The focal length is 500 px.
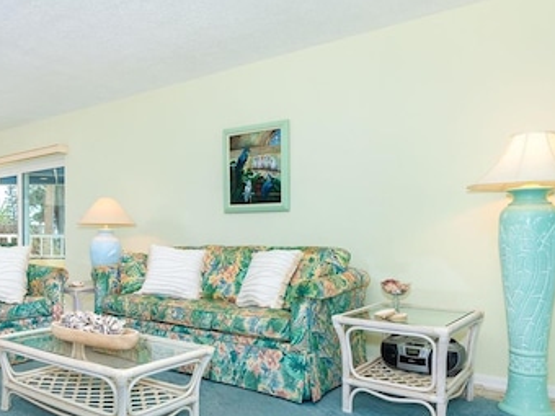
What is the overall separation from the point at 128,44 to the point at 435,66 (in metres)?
2.03

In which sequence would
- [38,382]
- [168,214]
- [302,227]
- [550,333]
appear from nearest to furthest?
[38,382], [550,333], [302,227], [168,214]

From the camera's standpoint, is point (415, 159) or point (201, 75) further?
point (201, 75)

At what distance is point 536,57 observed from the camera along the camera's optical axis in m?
3.15

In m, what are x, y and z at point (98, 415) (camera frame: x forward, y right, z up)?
(1.98, -0.76, -0.89)

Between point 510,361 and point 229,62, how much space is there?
2.79 metres

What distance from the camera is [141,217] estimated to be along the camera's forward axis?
4.69 meters

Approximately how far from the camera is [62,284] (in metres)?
3.55

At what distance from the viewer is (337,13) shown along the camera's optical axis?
128 inches

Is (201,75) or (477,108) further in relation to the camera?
(201,75)

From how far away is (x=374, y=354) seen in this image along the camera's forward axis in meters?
3.50

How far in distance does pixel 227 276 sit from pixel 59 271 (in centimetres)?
130

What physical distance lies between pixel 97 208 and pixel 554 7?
343 cm

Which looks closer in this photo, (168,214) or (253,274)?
(253,274)

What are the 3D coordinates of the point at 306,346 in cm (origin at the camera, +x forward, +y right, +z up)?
(274, 14, -76)

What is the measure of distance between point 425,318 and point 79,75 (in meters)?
3.26

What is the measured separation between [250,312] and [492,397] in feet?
4.66

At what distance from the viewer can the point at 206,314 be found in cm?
305

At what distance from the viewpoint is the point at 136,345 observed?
94.1 inches

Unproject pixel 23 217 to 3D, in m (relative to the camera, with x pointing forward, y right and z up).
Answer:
(5.98, -3.27, -0.12)

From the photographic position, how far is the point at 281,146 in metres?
3.88

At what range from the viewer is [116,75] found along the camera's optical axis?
4156mm

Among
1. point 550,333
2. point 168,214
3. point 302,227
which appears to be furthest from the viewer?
point 168,214
